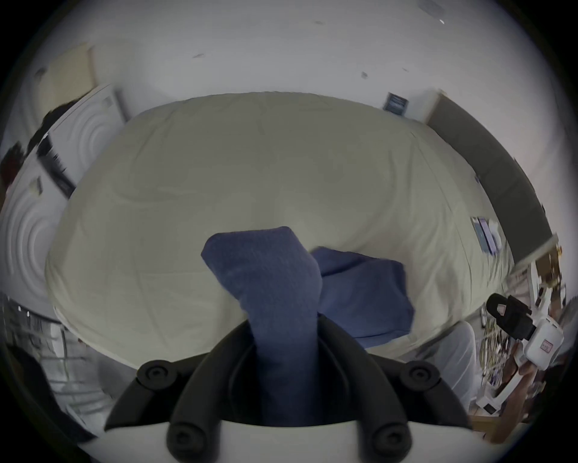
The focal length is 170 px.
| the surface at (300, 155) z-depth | 0.416m |
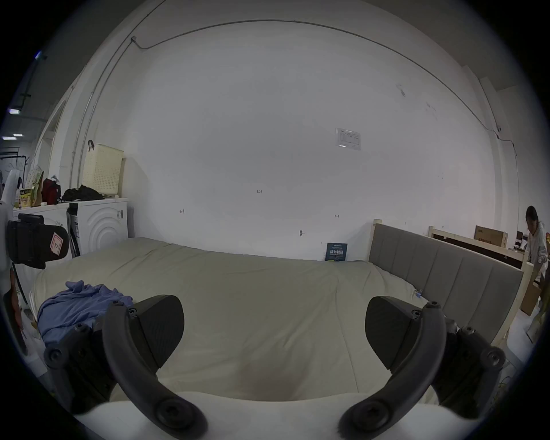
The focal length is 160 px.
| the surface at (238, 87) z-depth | 1.086m |
